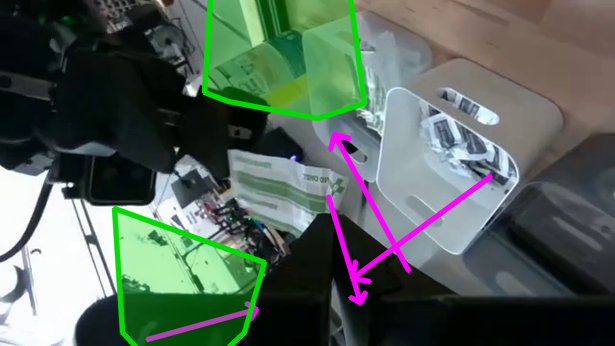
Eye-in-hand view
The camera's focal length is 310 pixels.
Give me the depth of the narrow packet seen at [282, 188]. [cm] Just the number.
14.2
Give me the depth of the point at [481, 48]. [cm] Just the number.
28.9
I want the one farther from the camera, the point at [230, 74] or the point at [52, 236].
point at [52, 236]
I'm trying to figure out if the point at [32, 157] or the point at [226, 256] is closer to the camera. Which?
point at [32, 157]
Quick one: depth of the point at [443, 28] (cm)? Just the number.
31.0
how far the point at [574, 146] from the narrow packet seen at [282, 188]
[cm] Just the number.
27.8
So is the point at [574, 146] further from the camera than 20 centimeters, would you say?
yes
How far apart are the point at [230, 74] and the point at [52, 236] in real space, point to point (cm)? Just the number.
420.7
